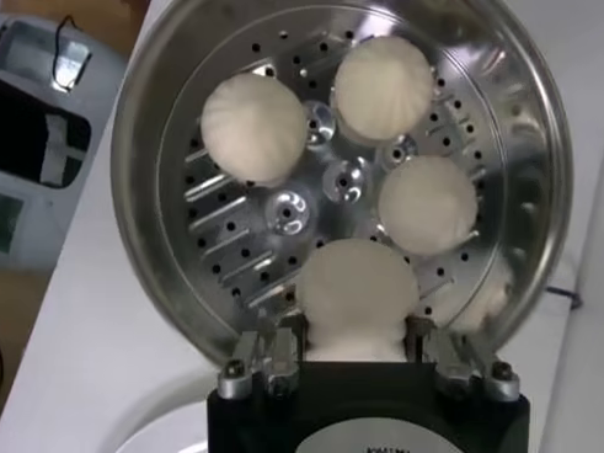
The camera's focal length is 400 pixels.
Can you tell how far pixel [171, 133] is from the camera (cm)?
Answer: 30.6 cm.
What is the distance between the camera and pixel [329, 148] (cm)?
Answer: 31.8 cm.
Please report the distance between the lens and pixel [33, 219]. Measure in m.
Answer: 0.930 m.
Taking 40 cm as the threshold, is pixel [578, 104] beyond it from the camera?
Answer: Yep.
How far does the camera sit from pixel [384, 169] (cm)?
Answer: 32.0 cm.
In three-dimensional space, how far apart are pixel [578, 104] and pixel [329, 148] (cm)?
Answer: 39.8 cm.
